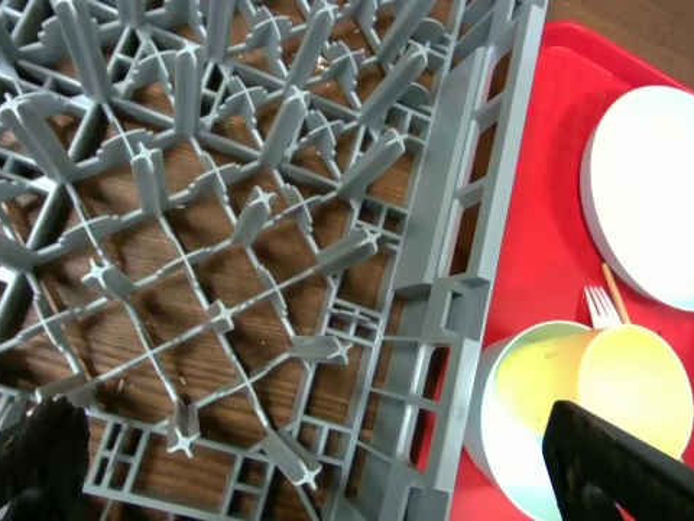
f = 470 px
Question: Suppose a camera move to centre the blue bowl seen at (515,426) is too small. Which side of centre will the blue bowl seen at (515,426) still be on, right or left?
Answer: right

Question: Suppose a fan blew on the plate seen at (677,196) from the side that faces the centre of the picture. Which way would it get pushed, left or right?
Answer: right

